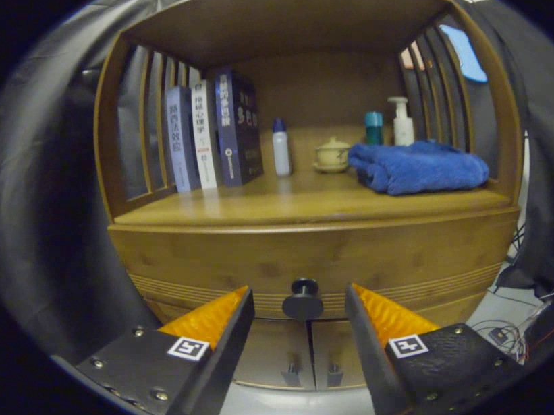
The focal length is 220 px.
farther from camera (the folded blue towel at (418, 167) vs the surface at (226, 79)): surface at (226, 79)
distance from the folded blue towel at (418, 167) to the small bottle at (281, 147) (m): 0.286
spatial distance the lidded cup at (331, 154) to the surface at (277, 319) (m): 0.340
